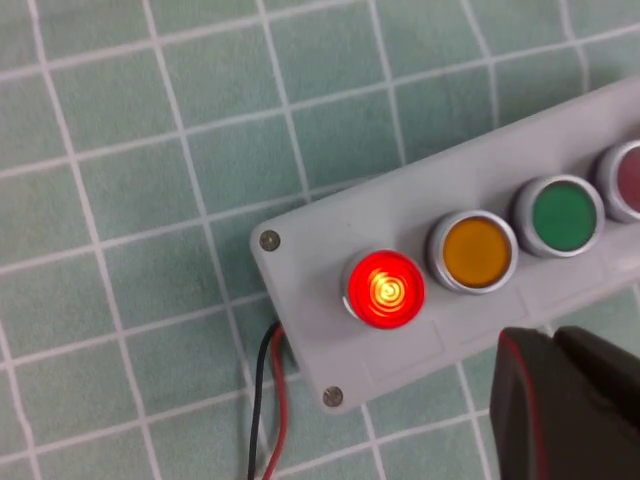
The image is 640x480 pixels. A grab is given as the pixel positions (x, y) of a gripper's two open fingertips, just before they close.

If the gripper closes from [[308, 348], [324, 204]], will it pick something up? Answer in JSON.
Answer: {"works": false, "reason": "slips"}

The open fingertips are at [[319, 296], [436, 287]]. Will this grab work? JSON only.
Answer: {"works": true}

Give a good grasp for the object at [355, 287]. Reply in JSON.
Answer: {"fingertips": [[364, 358], [391, 218]]}

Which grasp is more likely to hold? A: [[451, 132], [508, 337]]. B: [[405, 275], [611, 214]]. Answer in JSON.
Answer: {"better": "A", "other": "blocked"}

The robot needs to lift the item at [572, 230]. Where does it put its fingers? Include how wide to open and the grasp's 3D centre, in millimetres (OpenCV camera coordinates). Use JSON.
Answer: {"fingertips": [[486, 142], [527, 307]], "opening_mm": 59, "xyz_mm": [67, -8, 210]}

